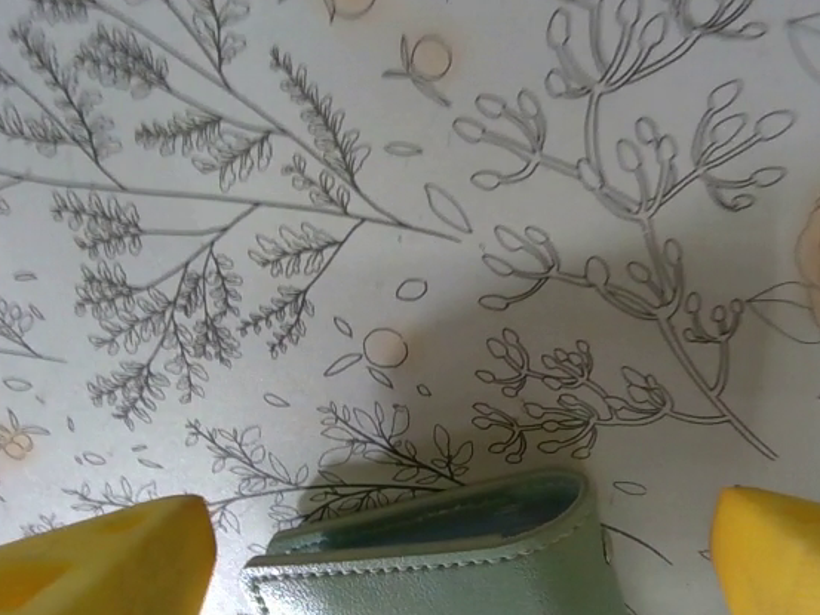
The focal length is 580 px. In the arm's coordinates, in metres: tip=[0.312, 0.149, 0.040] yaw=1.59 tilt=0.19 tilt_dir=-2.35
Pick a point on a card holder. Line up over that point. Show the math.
Card holder: at (453, 590)
Where the gripper would land: (479, 430)
Offset right in the image ≈ -0.003 m
Offset up in the image ≈ -0.025 m
Image right, in the arm's axes = (cos(yaw), sin(yaw)) = (cos(1.59), sin(1.59)) = (-0.019, 1.000)
Image up, in the arm's axes = (-sin(yaw), cos(yaw)) = (-1.000, -0.019)
Move = offset right × image right + offset up × image up = -0.003 × (-0.019, 1.000) + (-0.025) × (-1.000, -0.019) = (0.025, -0.003) m
New position = tip + move = (0.312, 0.149) + (0.025, -0.003) = (0.337, 0.146) m
Length of the move = √(0.025² + (-0.003)²) = 0.025 m
Lined up before moving (within 0.02 m)? 0.025 ≥ 0.02, so no
